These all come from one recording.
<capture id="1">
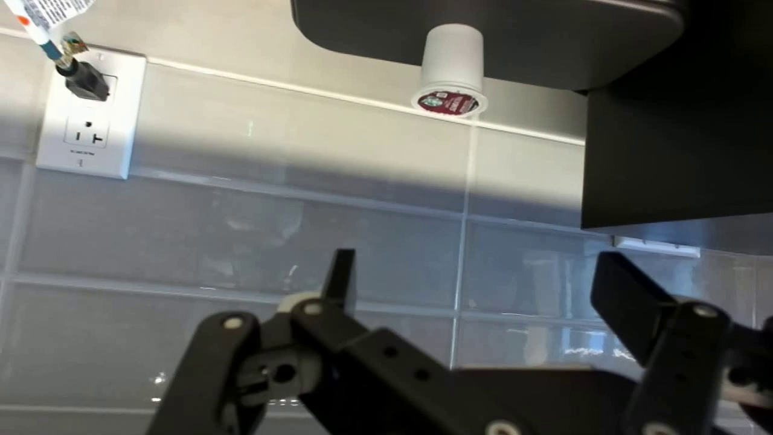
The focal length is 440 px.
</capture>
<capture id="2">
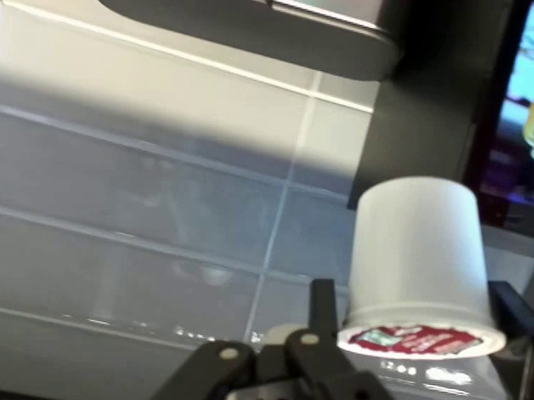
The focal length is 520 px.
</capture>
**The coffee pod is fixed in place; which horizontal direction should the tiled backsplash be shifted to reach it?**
right

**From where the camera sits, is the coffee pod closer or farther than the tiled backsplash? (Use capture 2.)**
closer

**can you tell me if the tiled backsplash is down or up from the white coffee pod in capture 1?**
down

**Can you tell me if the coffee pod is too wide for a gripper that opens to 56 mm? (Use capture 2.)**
no

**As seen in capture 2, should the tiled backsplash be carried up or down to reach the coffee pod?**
down

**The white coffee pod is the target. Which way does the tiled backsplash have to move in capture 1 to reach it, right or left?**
right

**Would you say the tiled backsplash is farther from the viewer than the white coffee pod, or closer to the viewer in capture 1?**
farther

